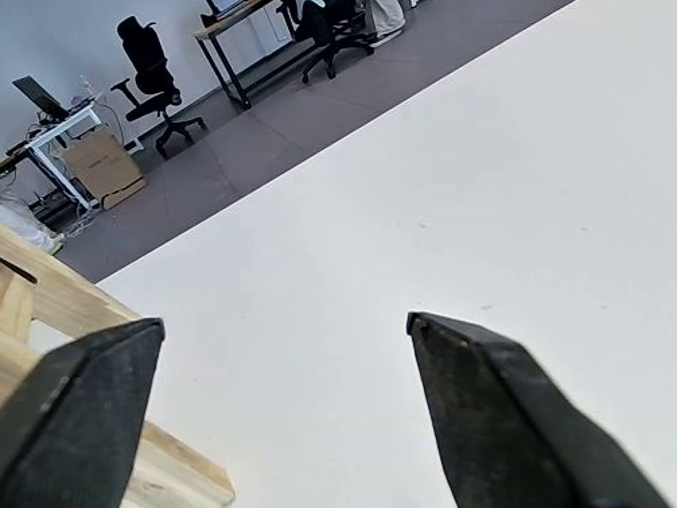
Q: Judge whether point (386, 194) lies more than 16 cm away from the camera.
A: yes
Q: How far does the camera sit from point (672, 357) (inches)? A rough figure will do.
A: Looking through the camera, point (672, 357) is about 7 in away.
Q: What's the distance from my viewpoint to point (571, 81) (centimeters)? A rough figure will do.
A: Relative to the camera, point (571, 81) sits at a depth of 36 cm.
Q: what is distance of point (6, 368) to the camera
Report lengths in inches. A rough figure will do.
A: Relative to the camera, point (6, 368) sits at a depth of 5 in.
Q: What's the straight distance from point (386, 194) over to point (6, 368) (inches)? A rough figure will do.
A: A straight line from point (386, 194) to point (6, 368) would be 11 in long.
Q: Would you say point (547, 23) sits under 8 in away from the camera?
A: no
